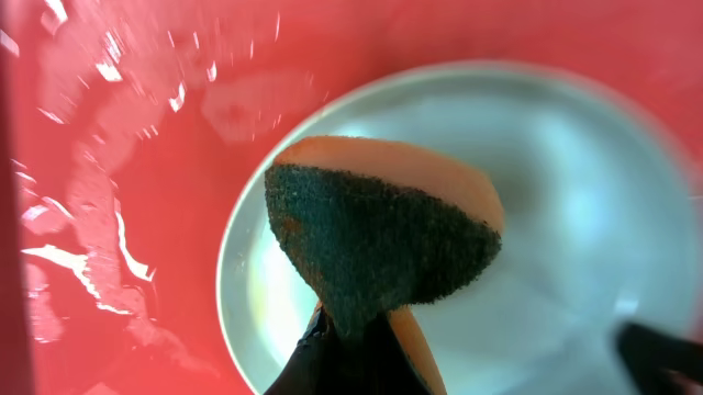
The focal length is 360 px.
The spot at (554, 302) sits 150 millimeters from the camera.
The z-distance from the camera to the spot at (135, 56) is 123 millimeters.
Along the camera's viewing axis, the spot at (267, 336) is 163 millimeters out.
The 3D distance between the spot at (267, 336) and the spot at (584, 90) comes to 184 millimeters.
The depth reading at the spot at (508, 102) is 129 millimeters.
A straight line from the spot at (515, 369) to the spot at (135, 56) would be 198 millimeters long.
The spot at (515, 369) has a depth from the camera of 159 millimeters.
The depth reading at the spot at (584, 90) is 162 millimeters.
